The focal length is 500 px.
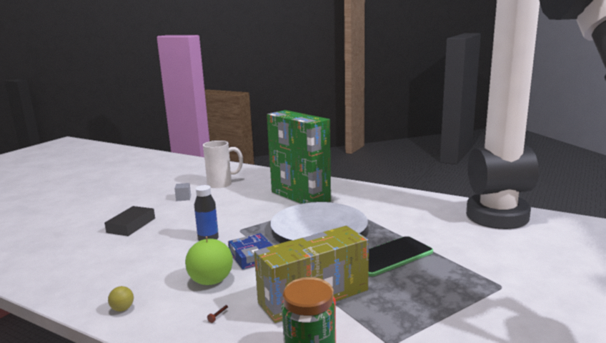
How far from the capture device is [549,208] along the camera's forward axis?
268.5 centimetres

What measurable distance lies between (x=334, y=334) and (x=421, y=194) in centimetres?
71.8

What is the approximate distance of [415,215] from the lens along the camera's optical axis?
44.40 inches

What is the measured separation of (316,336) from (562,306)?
44.3 cm

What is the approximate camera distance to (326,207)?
1149 millimetres

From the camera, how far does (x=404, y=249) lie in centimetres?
95.9

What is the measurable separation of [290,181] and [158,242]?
346mm

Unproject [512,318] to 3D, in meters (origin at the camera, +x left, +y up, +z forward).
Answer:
(-0.317, -0.222, 0.758)

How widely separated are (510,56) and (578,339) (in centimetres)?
52.3

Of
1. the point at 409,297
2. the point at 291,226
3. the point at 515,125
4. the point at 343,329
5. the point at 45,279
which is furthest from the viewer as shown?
the point at 291,226

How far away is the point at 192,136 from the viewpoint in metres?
2.48

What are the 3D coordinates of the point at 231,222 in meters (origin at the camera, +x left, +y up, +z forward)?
(0.160, -0.115, 1.126)

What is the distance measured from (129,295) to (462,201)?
778mm

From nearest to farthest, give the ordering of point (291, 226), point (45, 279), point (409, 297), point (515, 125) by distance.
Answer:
1. point (409, 297)
2. point (45, 279)
3. point (515, 125)
4. point (291, 226)

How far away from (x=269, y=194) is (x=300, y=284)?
693mm

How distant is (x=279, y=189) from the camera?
1264mm

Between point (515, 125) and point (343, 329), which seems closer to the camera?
point (343, 329)

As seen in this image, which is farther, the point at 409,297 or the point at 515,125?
the point at 515,125

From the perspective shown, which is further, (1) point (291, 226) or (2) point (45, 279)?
(1) point (291, 226)

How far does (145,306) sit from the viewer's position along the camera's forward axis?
82.1cm

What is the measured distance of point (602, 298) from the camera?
2.621 feet

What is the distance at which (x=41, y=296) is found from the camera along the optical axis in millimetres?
863

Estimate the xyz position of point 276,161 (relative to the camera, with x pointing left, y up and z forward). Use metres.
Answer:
(0.065, 0.024, 1.243)
